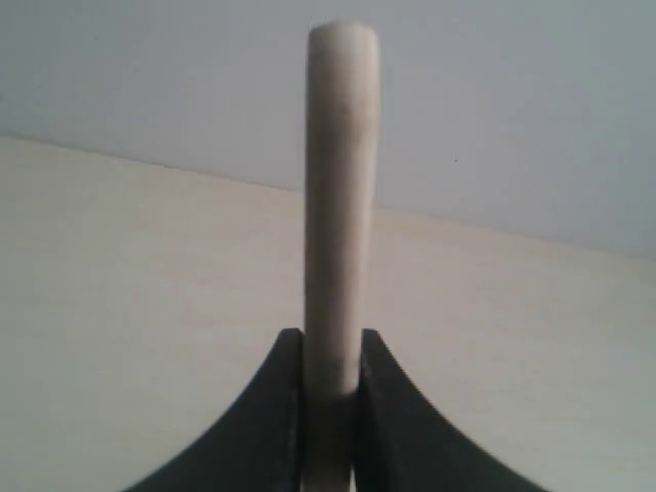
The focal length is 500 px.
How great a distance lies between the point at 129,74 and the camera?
19.09 inches

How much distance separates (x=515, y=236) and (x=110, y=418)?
0.489m

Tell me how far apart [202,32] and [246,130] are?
10.4cm

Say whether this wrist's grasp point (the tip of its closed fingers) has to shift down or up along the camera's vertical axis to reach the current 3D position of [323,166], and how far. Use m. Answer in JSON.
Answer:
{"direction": "up", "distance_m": 0.041}

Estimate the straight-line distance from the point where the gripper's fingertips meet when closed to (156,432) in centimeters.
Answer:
26.1

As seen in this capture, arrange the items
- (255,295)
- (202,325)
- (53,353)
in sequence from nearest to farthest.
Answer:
(53,353) → (202,325) → (255,295)

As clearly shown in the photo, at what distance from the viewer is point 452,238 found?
0.597m

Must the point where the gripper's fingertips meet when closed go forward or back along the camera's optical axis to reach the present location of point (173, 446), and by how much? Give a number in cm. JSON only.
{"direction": "forward", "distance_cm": 20.9}

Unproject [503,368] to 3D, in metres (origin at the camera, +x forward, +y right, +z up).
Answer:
(0.460, 0.160, -0.128)

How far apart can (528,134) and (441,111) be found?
3.92 inches

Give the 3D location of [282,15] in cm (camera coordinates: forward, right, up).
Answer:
(45.3, -3.9, 18.8)

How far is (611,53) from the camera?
0.479 meters

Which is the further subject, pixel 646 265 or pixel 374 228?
pixel 646 265

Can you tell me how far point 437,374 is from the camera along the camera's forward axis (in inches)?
17.04

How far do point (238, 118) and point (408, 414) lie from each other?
468 millimetres

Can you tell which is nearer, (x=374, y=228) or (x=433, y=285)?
(x=433, y=285)

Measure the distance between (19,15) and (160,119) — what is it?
0.144 m

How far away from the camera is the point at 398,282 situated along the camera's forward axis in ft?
1.675

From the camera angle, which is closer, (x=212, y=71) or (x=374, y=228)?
(x=212, y=71)

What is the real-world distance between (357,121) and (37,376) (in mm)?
351

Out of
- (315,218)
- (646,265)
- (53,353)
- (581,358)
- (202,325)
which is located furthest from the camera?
(646,265)

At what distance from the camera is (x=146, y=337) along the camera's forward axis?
386 millimetres

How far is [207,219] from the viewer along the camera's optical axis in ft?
1.671

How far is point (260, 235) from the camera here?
1.677 feet

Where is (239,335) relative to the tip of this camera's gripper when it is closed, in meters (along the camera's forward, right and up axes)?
(0.289, -0.070, -0.056)

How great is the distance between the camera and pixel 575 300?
566mm

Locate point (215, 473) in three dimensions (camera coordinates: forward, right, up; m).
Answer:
(0.064, -0.014, -0.031)
